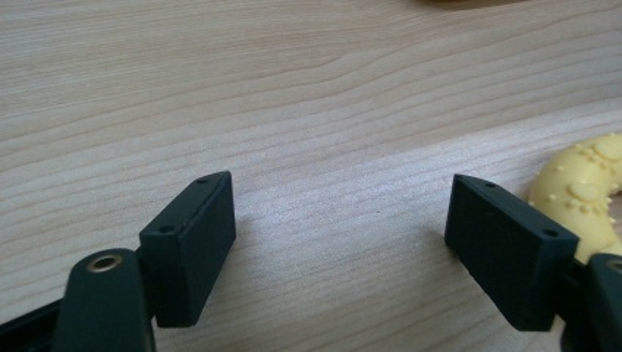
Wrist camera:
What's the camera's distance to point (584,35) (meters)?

Roughly 0.156m.

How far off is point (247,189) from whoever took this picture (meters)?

About 0.113m from the camera.

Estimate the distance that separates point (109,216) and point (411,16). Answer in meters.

They're about 0.162m apart.

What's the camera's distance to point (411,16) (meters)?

It's roughly 0.161m from the lens.

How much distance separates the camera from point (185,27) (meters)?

About 0.155m from the camera.

